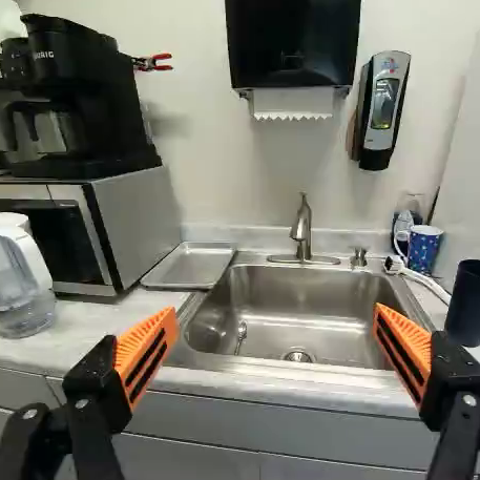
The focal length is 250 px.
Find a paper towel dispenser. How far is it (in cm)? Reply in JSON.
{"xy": [292, 39], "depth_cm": 53.8}
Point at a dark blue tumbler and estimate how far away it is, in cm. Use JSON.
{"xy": [479, 300], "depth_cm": 47.2}
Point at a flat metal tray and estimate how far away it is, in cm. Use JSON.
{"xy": [188, 267], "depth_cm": 85.3}
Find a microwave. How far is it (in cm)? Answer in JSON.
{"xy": [139, 224], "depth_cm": 72.3}
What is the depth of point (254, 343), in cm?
82.0
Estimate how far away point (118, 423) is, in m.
0.117
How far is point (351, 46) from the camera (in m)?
0.544
